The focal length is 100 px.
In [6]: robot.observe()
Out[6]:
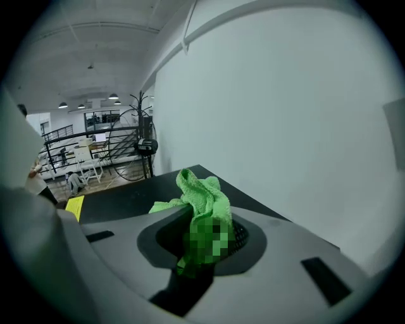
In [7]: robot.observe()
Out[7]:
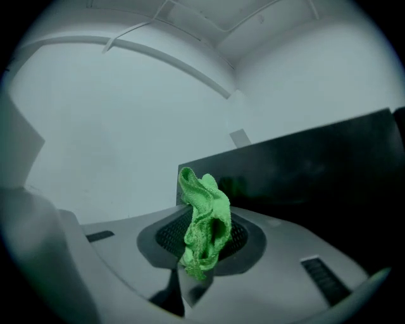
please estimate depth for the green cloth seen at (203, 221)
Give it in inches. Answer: 3 inches.
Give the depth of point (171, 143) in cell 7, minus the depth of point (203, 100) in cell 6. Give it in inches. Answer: -3 inches.
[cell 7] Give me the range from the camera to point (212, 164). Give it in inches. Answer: 6 inches.
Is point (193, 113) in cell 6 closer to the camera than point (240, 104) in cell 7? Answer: Yes.
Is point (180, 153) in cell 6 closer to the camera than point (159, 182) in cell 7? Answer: No.
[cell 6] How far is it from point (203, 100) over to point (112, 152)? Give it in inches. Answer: 164 inches.
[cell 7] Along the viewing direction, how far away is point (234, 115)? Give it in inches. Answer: 35 inches.
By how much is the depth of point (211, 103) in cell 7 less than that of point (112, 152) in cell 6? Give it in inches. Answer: 83 inches.
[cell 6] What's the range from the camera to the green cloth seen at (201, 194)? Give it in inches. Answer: 4 inches.
